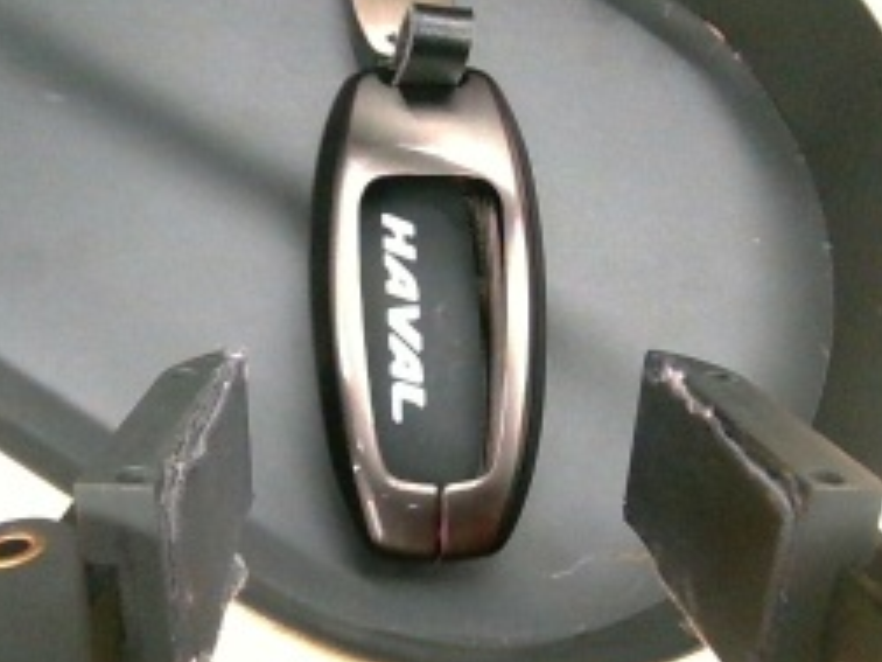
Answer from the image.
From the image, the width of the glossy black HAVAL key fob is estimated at 4.0 centimeters.
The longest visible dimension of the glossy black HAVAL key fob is 8.6 centimeters.
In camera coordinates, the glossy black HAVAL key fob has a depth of 13.7 centimeters.
